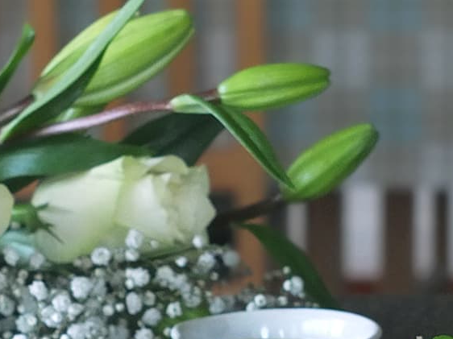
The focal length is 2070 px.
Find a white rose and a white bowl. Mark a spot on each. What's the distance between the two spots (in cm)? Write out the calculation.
White rose: pixel (123, 205), depth ≈ 102.6 cm
White bowl: pixel (272, 328), depth ≈ 97.5 cm
Difference across the image ≈ 9.5 cm
Depth difference = 102.6 - 97.5 = 5.1 cm
Distance = √(difference across the image² + depth difference²) = √(9.5² + 5.1²) = 10.8 cm
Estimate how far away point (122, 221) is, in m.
1.027
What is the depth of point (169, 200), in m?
1.029
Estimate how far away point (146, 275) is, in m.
1.001
